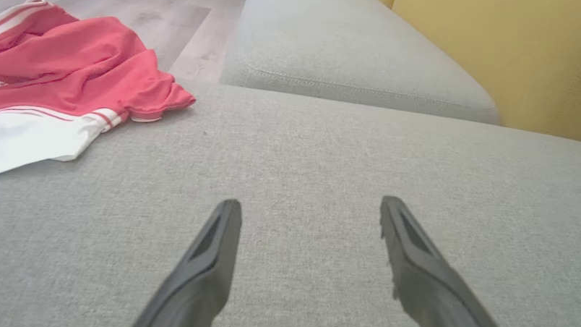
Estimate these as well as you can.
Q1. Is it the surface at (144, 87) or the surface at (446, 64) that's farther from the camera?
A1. the surface at (446, 64)

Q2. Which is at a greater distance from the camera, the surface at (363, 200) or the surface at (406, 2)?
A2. the surface at (406, 2)

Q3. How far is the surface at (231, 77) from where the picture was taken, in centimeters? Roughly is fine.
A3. 67 centimeters

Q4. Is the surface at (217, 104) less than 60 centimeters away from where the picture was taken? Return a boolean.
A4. true

